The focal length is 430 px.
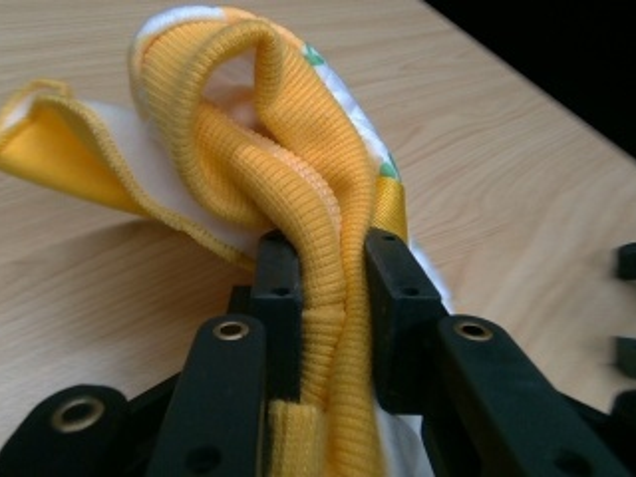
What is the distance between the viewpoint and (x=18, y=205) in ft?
0.62

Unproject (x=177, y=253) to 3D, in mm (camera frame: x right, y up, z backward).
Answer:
(-66, -7, -200)

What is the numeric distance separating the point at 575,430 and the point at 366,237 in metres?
0.06

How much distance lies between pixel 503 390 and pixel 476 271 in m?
0.20

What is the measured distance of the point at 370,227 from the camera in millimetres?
105

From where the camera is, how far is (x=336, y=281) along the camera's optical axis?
9.1 cm

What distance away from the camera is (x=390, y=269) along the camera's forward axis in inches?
3.36

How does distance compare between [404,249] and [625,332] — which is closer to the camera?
[404,249]

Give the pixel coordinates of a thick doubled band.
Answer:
[301,150]

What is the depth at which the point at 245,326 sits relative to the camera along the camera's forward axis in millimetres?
71

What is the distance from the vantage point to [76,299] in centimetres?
17.3

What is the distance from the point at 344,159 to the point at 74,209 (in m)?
0.15

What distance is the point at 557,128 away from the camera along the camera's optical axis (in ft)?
1.22

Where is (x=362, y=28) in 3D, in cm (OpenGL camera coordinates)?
(3.9, 18.6, -38.6)

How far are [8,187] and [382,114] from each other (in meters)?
0.24

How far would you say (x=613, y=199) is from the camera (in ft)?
1.09

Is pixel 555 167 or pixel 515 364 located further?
pixel 555 167

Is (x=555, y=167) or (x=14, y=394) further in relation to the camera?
(x=555, y=167)
